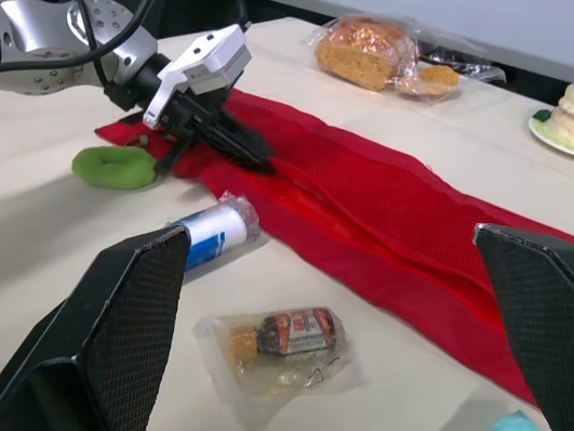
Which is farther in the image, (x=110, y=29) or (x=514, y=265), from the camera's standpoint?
(x=110, y=29)

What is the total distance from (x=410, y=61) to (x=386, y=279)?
406 mm

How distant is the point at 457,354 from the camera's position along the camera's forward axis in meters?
0.25

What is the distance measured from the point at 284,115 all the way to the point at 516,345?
1.436 ft

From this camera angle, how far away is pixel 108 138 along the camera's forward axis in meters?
0.43

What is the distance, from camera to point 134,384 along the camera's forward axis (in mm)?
69

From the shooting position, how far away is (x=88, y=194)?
360 millimetres

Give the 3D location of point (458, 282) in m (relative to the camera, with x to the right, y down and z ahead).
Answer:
(0.120, 0.046, 0.293)

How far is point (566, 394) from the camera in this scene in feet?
0.23

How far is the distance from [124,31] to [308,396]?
27.9cm

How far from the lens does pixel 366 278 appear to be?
0.29 meters

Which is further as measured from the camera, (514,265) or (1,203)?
(1,203)

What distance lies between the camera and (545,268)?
74 millimetres

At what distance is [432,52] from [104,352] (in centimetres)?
72.7

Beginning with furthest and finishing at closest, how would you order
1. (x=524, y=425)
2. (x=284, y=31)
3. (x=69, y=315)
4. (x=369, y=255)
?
(x=284, y=31)
(x=369, y=255)
(x=524, y=425)
(x=69, y=315)

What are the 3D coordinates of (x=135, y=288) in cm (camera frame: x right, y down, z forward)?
(-2.5, 1.2, 7.0)

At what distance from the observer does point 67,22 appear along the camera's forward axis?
0.31 m

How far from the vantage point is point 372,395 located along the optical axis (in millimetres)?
230

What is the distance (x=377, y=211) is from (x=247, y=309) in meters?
0.15

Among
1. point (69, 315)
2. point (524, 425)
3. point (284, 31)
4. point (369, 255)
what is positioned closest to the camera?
point (69, 315)

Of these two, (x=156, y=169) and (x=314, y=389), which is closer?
(x=314, y=389)

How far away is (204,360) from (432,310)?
148 millimetres

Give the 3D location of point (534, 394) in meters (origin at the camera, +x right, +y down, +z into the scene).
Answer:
(0.047, 0.034, 0.078)
